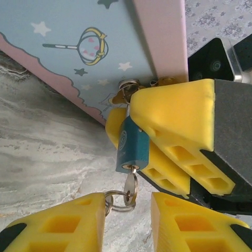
the marble tabletop @ (18,158)–the padlock @ (133,150) distance: 7 cm
point (16,179) to point (69,187) dist: 4 cm
depth of point (10,183): 11 cm
the marble tabletop @ (18,158) vs the key @ (132,183) nearer: The key
point (200,188) camera distance: 13 cm
camera-to-padlock @ (133,150) distance: 9 cm
true distance the key @ (132,183) to point (205,137): 4 cm
